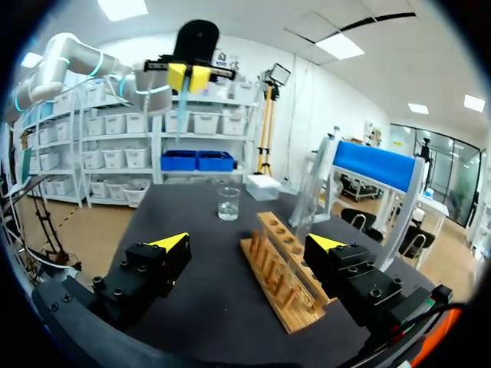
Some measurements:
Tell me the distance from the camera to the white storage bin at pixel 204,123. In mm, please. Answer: 1625
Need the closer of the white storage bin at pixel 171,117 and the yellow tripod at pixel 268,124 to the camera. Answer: white storage bin
